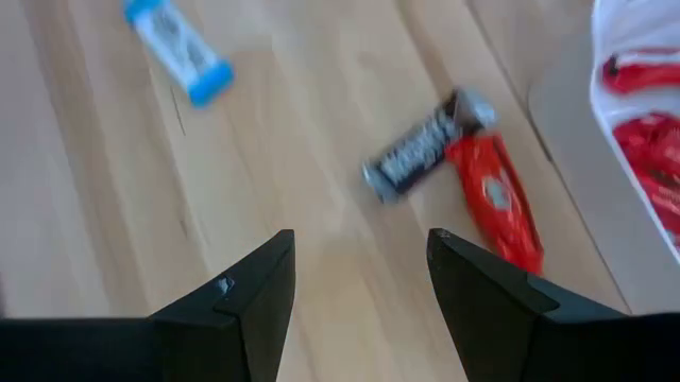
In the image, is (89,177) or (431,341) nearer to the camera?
(431,341)

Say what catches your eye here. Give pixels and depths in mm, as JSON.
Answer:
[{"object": "red candy", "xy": [494, 196], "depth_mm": 189}, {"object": "blue-and-white candy", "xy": [179, 48], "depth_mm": 242}, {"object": "dark candy", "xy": [425, 149], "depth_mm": 211}]

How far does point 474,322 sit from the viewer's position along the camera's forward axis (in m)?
0.08

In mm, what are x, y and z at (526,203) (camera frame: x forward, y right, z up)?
(189, 104, -8)

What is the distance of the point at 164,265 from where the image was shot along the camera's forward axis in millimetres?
228

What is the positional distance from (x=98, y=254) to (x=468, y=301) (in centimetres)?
24.8

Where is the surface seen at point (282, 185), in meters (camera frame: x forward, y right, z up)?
(0.227, -0.036, 0.002)

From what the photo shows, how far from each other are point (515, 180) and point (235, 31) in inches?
8.39

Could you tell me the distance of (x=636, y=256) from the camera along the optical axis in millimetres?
168

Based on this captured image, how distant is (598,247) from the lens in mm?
199

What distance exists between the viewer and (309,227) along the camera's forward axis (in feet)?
0.72

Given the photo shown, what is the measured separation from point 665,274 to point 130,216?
30.2cm

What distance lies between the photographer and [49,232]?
0.24m

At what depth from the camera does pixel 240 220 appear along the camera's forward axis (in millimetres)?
227

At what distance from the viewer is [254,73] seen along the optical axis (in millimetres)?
242

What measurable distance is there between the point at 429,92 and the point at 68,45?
10.84 inches

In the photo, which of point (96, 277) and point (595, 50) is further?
point (96, 277)
